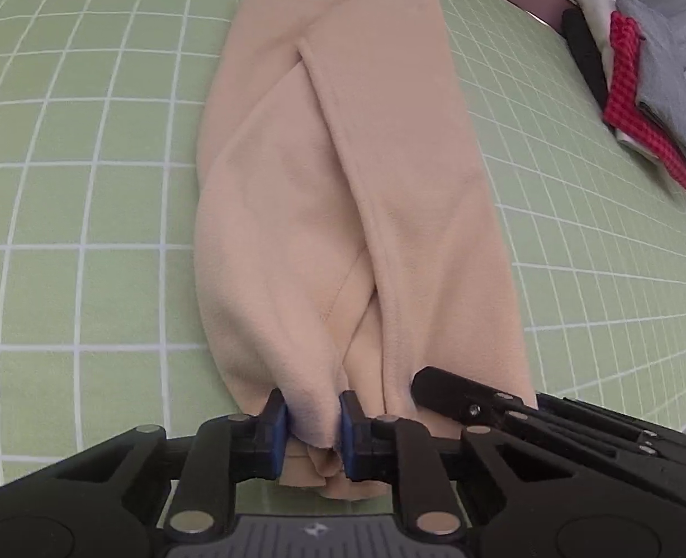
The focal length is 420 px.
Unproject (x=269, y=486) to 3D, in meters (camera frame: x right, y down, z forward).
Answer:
(-0.029, 0.085, 0.155)

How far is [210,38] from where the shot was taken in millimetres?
236

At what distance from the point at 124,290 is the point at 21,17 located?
23.0 centimetres

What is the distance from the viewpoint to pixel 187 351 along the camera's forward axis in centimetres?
16.3

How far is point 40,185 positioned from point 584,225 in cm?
41.3

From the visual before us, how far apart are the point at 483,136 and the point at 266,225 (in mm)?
223

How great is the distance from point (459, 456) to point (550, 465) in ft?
0.07

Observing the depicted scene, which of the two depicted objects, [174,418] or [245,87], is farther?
[245,87]

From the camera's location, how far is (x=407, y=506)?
6.4 cm

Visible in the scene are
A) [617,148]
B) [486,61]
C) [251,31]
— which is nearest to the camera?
[251,31]

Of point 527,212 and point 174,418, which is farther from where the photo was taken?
point 527,212

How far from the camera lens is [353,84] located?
0.23 m

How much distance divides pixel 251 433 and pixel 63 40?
0.860ft

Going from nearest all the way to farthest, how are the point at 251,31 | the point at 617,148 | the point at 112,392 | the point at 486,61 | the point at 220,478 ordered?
the point at 220,478
the point at 112,392
the point at 251,31
the point at 486,61
the point at 617,148

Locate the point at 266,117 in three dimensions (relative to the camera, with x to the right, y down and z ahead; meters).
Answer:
(-0.038, -0.083, 0.202)

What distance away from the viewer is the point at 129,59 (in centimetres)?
20.4

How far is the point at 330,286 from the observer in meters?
0.18

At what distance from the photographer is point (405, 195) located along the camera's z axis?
20.8 cm

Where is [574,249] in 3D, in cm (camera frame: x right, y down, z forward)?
(19.8, -2.7, 31.8)

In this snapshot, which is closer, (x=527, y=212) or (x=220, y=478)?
(x=220, y=478)

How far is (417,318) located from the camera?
18.6cm

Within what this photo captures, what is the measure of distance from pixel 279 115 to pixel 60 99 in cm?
12.5

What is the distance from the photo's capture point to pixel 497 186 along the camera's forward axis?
0.30 metres
